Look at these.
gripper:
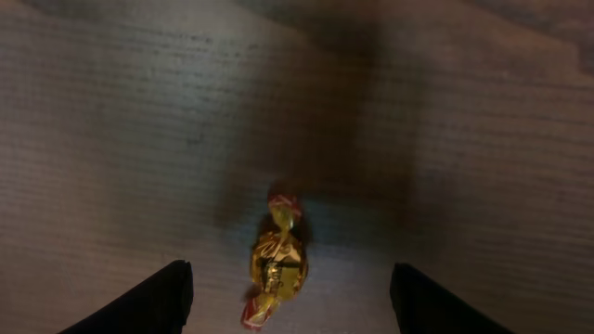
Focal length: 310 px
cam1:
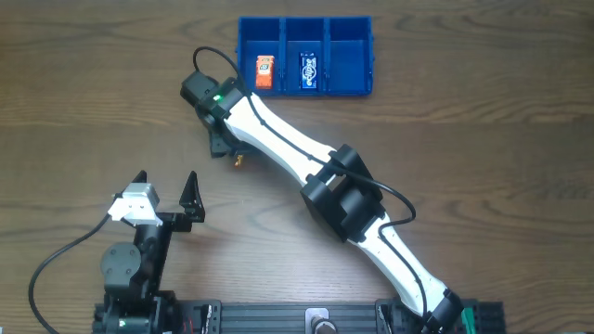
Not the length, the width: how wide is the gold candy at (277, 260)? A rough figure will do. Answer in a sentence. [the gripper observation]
I'd put it at 21 mm.
